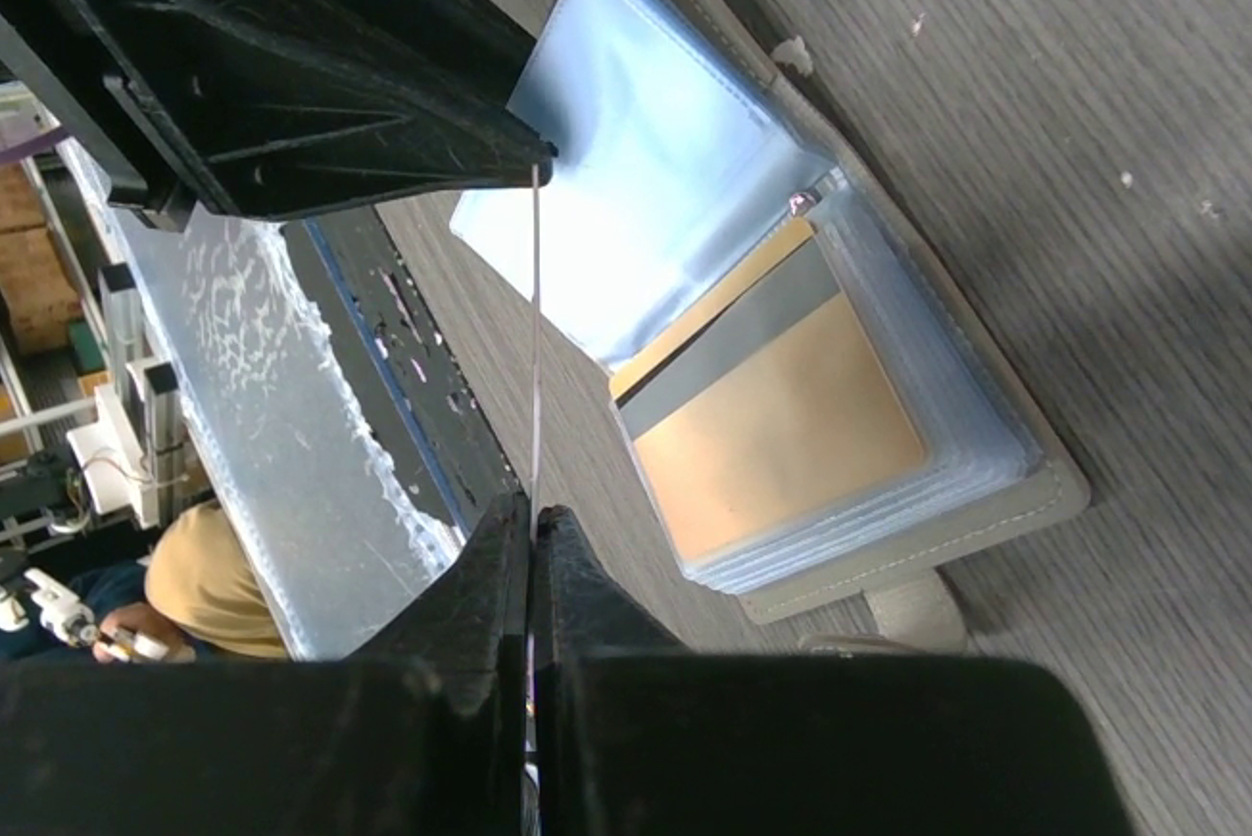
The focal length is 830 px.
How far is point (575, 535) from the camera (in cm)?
12.6
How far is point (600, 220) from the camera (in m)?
0.208
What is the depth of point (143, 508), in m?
1.022
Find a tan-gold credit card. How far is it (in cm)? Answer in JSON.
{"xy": [767, 423], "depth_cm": 18.4}
